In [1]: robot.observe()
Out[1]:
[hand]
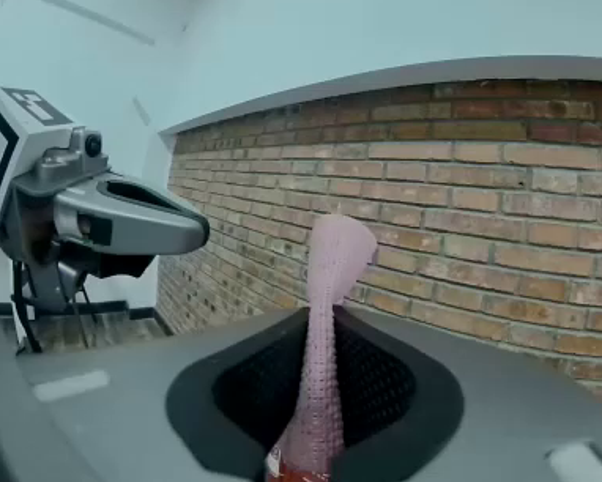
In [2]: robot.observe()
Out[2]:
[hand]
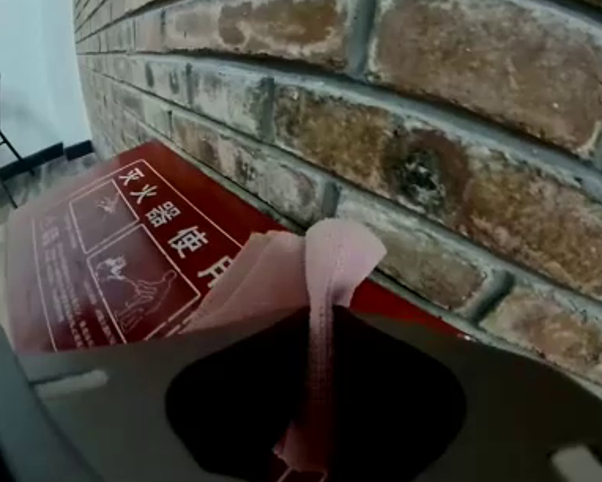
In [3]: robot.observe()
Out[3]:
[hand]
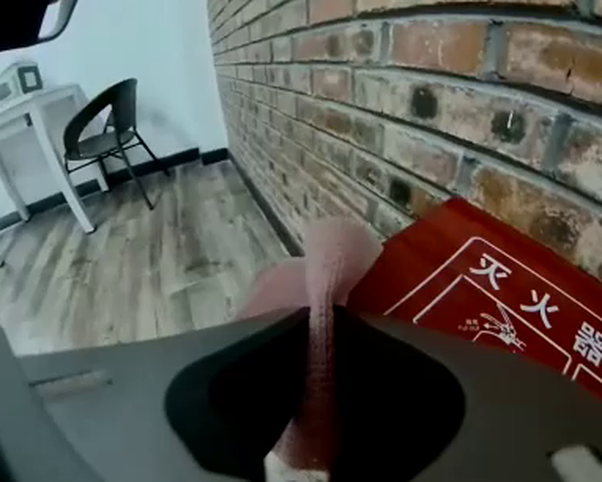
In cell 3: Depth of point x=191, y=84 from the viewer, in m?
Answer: 1.258m
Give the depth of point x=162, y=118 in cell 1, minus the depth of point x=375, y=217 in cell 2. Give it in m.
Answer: 1.342m
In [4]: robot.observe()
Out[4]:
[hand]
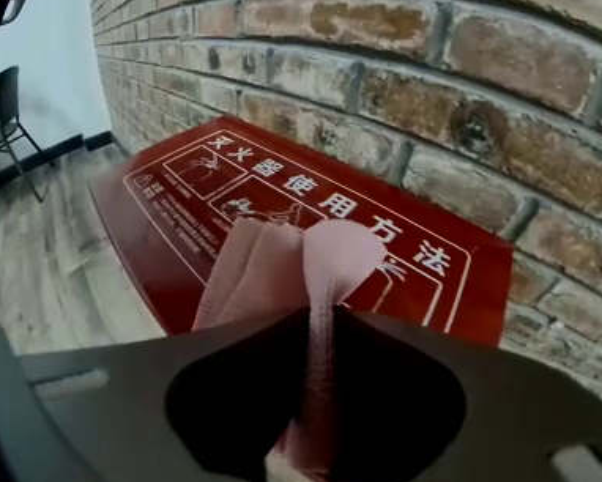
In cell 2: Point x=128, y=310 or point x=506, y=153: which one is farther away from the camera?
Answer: point x=128, y=310
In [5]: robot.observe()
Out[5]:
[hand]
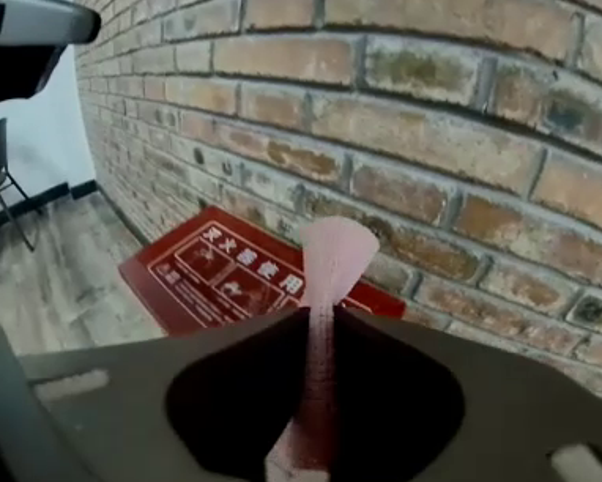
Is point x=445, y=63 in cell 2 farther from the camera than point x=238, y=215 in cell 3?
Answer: no
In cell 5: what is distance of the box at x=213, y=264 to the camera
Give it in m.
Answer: 0.328m
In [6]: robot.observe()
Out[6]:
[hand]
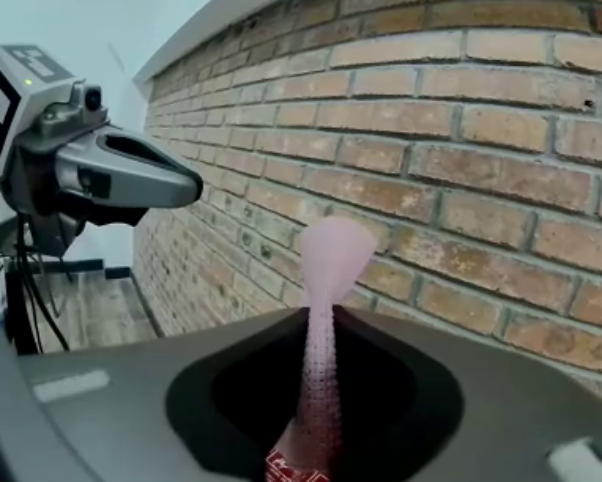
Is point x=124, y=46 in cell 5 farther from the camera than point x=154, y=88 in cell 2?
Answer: yes
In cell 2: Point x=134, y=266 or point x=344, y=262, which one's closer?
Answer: point x=344, y=262
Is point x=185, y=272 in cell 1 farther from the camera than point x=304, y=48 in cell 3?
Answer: yes
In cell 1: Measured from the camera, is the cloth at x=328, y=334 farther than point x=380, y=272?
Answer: no
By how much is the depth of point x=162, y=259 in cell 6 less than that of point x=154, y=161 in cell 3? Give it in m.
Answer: 0.431m
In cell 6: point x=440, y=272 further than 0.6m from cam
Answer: no
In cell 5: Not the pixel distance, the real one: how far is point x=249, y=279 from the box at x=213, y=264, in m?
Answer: 0.060m
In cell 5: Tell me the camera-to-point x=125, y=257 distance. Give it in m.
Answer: 1.025m
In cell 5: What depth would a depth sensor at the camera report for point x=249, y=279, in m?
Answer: 0.310m
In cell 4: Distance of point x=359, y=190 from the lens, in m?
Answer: 0.187m
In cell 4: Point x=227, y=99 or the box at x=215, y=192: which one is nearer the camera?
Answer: the box at x=215, y=192
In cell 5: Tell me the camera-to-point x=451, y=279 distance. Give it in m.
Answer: 0.250m
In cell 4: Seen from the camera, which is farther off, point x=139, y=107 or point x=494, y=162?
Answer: point x=139, y=107
